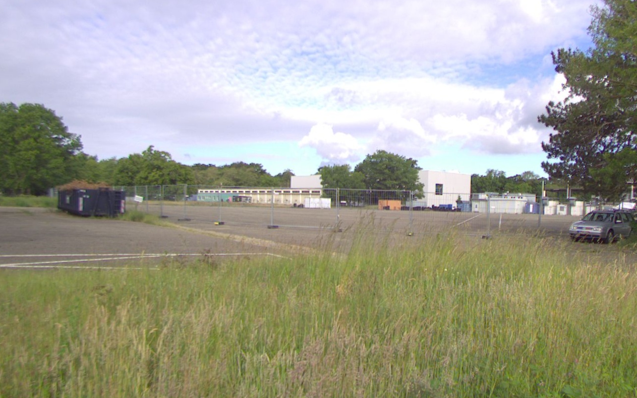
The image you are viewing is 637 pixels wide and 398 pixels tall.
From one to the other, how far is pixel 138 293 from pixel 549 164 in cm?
2498

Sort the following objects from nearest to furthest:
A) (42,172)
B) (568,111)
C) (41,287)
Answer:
(41,287)
(568,111)
(42,172)

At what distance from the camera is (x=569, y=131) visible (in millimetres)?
25031

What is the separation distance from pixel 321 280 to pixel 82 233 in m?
13.6

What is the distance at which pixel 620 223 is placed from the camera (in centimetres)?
2070

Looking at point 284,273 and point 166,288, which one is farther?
point 284,273

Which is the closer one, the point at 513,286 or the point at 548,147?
the point at 513,286

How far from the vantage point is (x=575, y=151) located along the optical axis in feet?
88.2

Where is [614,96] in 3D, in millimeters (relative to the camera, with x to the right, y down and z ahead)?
(13471, -4483, 21197)

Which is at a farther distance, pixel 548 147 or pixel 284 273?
pixel 548 147

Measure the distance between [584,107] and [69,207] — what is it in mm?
28631

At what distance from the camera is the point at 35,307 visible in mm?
4955

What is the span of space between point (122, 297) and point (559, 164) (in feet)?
82.6

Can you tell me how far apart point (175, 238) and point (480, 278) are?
13209 mm

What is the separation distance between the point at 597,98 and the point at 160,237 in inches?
745

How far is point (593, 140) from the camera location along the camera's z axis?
28303 millimetres

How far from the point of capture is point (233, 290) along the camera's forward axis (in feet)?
18.5

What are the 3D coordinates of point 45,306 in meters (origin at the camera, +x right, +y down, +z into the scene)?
(-2.57, 0.99, 4.96)

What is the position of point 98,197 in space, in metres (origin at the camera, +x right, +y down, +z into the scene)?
(-12.35, -0.07, 29.49)

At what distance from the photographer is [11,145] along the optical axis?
221 ft

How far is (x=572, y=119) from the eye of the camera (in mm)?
25328

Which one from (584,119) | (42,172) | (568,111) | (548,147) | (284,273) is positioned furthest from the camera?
(42,172)

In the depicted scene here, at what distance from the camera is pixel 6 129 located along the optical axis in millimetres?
67931
